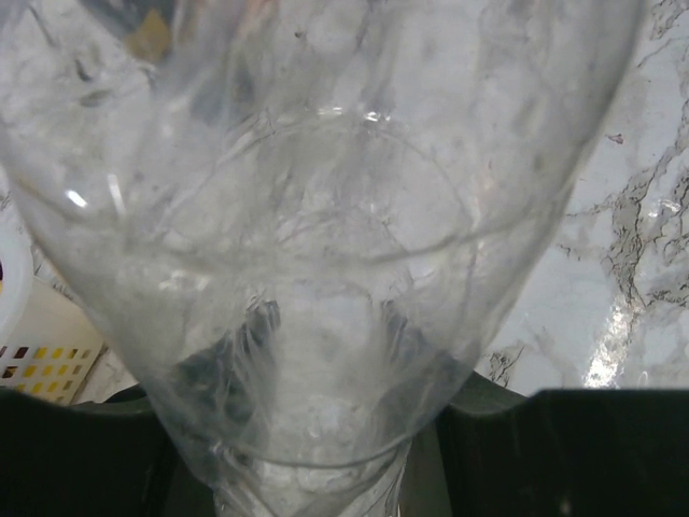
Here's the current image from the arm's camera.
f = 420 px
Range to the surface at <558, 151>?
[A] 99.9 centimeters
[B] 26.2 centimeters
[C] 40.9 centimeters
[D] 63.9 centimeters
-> [B]
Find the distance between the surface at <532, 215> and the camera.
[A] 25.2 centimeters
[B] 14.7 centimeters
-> [A]
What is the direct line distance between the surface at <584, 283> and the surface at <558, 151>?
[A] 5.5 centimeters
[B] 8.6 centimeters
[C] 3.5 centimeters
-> [B]
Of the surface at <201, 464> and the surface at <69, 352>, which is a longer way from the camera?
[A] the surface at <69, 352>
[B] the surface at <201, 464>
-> [A]
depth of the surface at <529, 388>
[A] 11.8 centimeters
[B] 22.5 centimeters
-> [B]
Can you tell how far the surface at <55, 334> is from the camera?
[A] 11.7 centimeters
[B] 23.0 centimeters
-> [B]
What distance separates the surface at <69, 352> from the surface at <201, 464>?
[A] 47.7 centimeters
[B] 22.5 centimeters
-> [B]
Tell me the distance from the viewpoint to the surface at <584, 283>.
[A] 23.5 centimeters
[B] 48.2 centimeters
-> [A]
